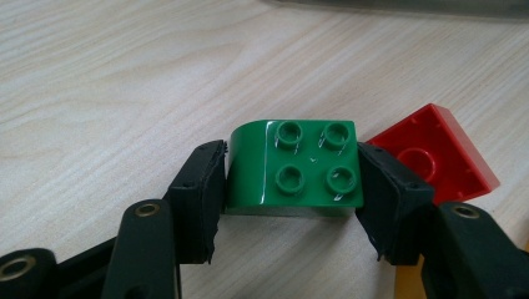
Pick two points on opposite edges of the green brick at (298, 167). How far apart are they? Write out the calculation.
Physical size: about 4.1 cm
Edges: (229, 166), (358, 169)
Size in pixels = sqrt((358 - 229)^2 + (169 - 166)^2) = 129 px
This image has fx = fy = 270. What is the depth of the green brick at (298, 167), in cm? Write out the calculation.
Depth = focal length * physical size / size in pixels = 270 * 4.1 / 129 = 8.6 cm
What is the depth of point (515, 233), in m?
0.11
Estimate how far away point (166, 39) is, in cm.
13.9
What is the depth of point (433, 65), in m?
0.14
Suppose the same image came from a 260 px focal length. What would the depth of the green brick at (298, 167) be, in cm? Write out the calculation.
Depth = focal length * physical size / size in pixels = 260 * 4.1 / 129 = 8.3 cm
